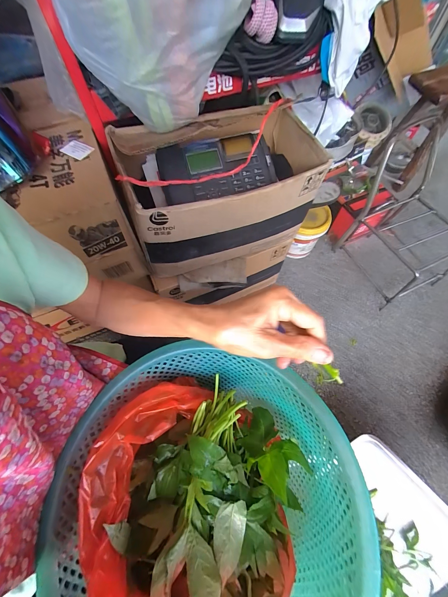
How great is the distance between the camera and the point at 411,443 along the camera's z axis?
663 millimetres

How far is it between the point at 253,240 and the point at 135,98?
13.48 inches

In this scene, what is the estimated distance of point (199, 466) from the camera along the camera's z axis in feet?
0.964

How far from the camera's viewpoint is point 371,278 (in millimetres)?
899

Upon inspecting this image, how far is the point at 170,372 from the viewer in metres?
0.382

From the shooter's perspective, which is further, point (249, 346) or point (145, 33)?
point (145, 33)

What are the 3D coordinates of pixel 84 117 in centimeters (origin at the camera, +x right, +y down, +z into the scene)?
(-27.7, -36.0, 48.7)

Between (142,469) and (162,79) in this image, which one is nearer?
(142,469)

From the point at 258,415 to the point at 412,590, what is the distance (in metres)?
0.476

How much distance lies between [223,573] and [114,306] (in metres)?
0.316

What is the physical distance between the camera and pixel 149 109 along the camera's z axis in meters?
0.434

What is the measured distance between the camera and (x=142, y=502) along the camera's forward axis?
31.1 centimetres

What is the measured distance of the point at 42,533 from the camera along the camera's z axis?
0.269m

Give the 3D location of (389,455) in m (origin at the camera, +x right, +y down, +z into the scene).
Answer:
(0.353, 0.333, 0.522)

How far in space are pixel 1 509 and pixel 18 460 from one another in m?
0.078

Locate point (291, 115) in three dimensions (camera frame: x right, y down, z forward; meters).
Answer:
(0.144, -0.387, 0.518)

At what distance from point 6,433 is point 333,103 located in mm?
827

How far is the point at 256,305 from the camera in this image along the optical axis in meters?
0.224

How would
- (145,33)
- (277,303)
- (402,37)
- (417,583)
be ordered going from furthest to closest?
1. (402,37)
2. (417,583)
3. (145,33)
4. (277,303)

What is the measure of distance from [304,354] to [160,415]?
0.747 ft

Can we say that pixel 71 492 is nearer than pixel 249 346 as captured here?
No

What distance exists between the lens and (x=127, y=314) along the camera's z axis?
0.311m

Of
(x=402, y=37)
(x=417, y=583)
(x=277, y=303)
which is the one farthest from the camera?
(x=402, y=37)
